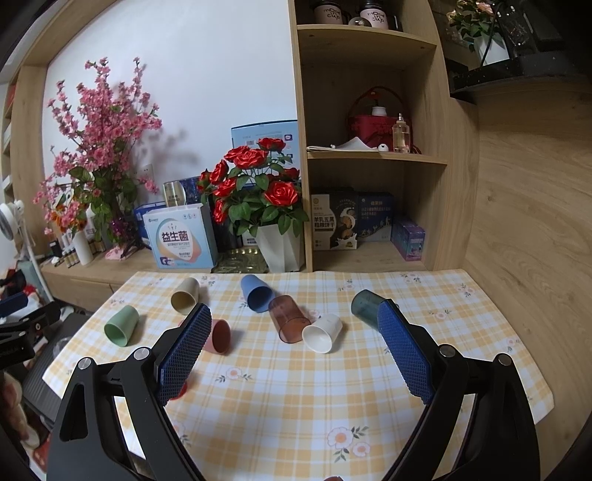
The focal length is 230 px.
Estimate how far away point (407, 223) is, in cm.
79.8
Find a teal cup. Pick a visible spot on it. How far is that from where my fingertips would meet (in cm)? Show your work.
Where the fingertips would meet: pixel (294, 308), depth ≈ 12.9 cm
Teal cup: pixel (366, 305), depth ≈ 46.1 cm
Forward = object depth - fingertip depth = 46.1 - 12.9 = 33.2 cm
Right of the fingertips ≈ 15.9 cm
Down from the fingertips ≈ 9.2 cm
Total distance = √(forward² + right² + down²) = √(33.2² + 15.9² + 9.2²) = 37.9 cm
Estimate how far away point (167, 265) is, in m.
0.841
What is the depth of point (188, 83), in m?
0.786
